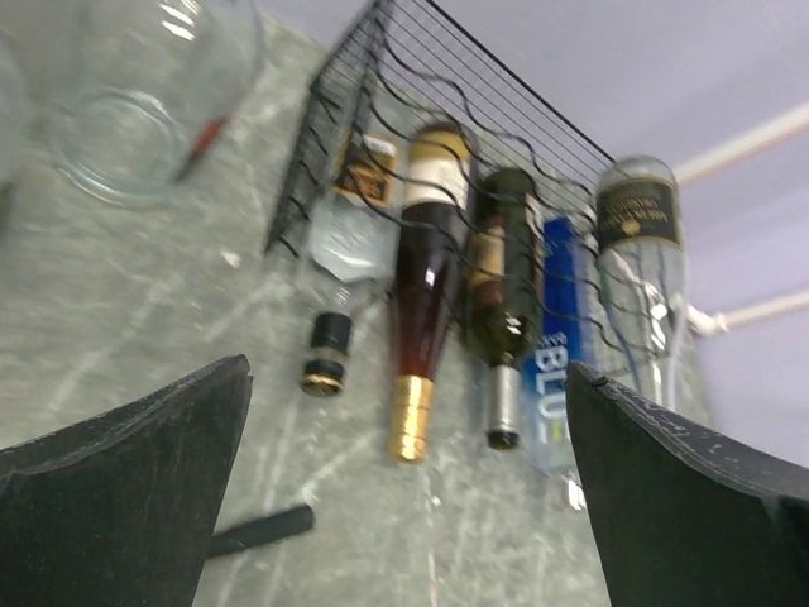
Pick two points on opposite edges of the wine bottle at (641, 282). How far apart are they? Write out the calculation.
Actual size ≈ 7.6 cm
Opposite edges: (601, 284), (686, 281)
Apparent size = √((686 − 601)² + (284 − 281)²) = 85 px
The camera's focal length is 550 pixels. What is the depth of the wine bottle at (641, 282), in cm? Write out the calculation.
Depth = focal length × actual size ÷ apparent size = 550 × 7.6 ÷ 85 = 49.2 cm
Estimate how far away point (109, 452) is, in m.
0.084
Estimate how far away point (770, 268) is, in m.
0.897
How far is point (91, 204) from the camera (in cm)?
36.3
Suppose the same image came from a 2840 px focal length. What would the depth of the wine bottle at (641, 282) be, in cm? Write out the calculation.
Depth = focal length × actual size ÷ apparent size = 2840 × 7.6 ÷ 85 = 253.9 cm
